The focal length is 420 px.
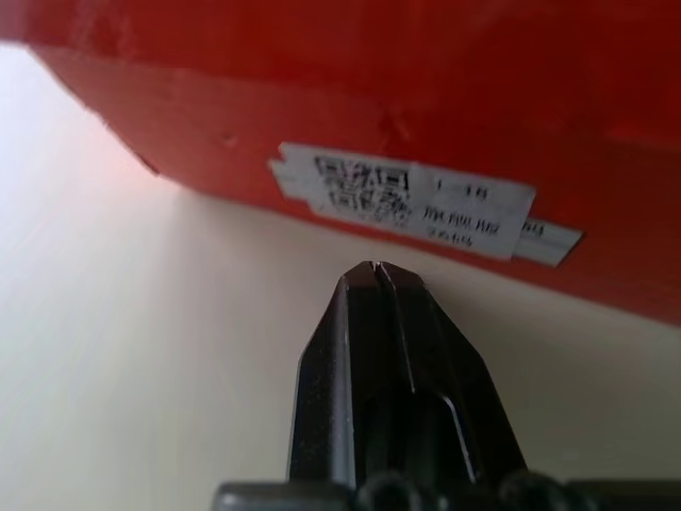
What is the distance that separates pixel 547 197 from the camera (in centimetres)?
6.7

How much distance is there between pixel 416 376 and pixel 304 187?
0.051 meters

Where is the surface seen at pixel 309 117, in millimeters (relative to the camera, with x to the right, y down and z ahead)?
(-5, -24, 71)

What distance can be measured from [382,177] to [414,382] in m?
0.038

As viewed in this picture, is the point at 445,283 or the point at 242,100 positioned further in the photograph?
the point at 445,283

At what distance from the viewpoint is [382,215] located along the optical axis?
0.093 m

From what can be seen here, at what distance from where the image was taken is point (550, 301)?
0.320 feet

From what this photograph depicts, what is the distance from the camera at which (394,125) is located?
0.214 ft

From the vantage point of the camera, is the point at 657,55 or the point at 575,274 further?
the point at 575,274

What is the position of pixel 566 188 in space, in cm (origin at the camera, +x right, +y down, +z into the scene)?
(3.5, -1.0, 6.4)

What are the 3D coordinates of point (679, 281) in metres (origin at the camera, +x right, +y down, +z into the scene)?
(0.061, 0.004, 0.075)

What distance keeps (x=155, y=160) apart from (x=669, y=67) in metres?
0.113

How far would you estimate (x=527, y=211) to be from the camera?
2.82 inches

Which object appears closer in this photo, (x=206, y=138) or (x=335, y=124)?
(x=335, y=124)

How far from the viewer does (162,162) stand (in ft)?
0.379

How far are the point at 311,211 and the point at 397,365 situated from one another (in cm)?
5.3

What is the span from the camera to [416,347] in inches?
2.54

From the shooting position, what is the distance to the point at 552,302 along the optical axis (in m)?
0.097

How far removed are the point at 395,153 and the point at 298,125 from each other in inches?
0.70

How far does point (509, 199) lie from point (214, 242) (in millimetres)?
85

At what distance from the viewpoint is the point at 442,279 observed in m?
0.103
